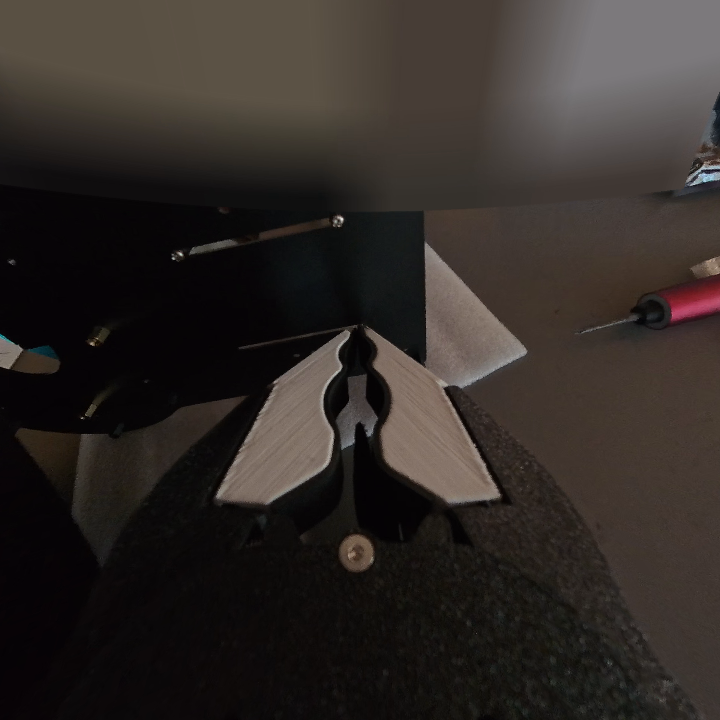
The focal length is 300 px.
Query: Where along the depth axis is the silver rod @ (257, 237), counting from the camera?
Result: The depth is 116 millimeters.
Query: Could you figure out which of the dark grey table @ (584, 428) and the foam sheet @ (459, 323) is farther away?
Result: The foam sheet, by depth.
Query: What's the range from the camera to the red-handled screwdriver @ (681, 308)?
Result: Close to 148 millimeters.
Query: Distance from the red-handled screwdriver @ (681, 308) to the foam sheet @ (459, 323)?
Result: Straight line: 103 millimeters.
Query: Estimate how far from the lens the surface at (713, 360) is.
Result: Maybe 149 millimeters.
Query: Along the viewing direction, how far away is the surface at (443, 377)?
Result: It's about 173 millimeters away.
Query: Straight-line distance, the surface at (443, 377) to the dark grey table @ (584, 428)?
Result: Approximately 71 millimeters.
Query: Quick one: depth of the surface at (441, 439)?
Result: Somewhere near 78 millimeters.
